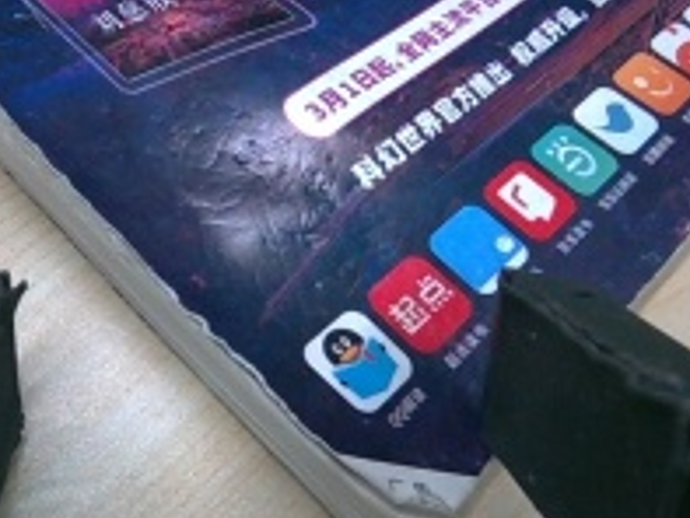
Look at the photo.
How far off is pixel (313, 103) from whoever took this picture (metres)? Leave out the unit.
0.131
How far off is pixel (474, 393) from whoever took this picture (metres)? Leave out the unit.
0.110
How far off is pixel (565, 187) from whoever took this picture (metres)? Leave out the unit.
0.136
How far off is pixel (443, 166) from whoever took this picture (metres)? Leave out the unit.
0.131
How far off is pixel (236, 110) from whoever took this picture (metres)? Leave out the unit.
0.125
